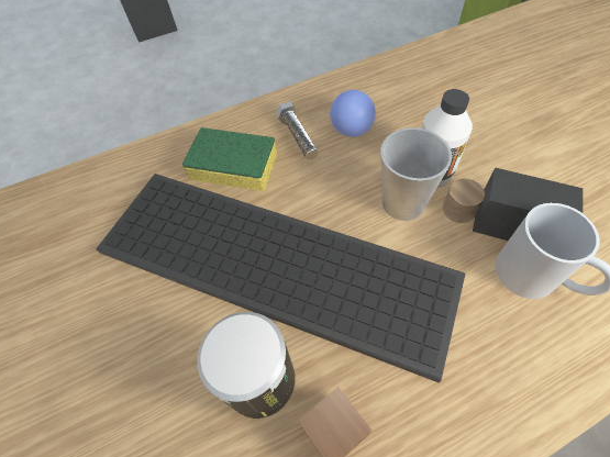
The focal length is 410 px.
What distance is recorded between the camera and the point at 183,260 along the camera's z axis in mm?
497

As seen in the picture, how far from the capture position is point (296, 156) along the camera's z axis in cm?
59.8

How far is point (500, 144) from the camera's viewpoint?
0.588m

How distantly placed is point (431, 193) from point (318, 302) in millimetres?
186

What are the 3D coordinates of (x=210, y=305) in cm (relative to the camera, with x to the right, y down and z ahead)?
(-11.0, 9.1, 48.2)

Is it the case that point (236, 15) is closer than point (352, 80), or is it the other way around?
point (352, 80)

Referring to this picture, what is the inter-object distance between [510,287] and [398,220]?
155 mm

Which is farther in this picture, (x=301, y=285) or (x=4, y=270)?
(x=4, y=270)

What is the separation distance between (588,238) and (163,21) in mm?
1879

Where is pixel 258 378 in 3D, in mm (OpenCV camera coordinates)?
(-37, 120, 328)

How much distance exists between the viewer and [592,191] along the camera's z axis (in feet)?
1.755

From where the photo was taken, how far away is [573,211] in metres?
0.416

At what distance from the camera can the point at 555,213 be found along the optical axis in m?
0.431

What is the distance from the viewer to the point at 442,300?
452 mm

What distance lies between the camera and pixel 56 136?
152.3 cm

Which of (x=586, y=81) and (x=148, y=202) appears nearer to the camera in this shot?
(x=148, y=202)

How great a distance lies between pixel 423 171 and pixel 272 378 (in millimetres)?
324
